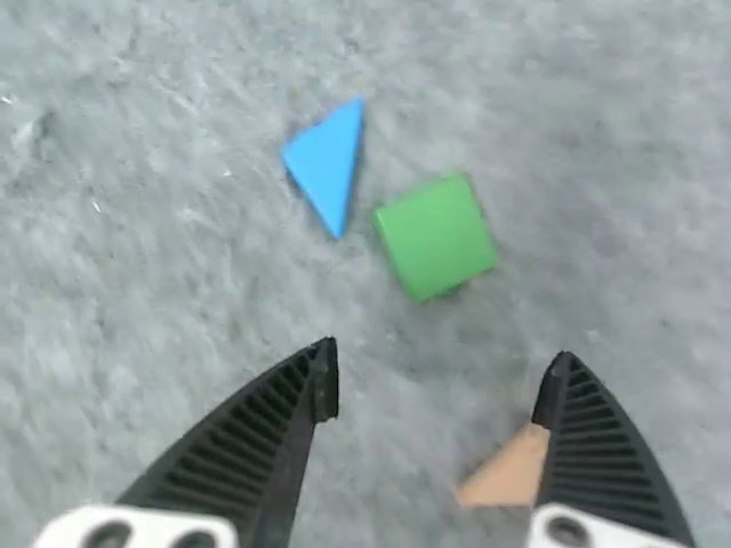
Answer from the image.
The light blue triangle at (x=321, y=159) sits 17.2 cm from the camera.
Width-wise, the green square at (x=438, y=242) comes in at 3.6 cm.
